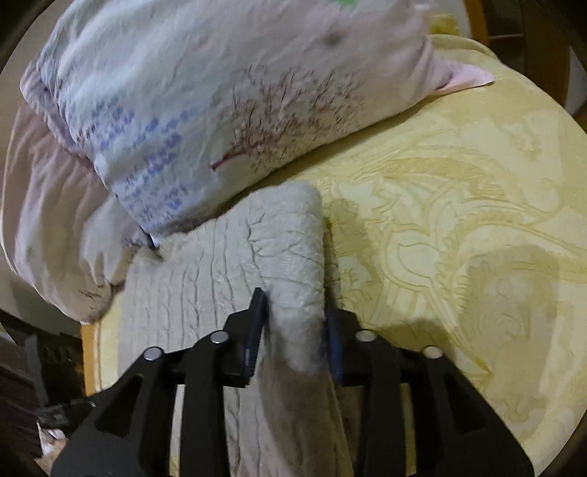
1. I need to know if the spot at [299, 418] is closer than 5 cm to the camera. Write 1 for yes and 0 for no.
0
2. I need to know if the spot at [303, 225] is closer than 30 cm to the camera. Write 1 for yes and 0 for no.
1
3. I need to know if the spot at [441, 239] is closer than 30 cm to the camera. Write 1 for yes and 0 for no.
1
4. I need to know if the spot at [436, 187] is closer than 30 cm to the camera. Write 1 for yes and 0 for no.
1
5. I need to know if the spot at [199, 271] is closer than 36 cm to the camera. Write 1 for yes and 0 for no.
1
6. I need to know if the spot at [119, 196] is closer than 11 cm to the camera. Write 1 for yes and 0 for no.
0
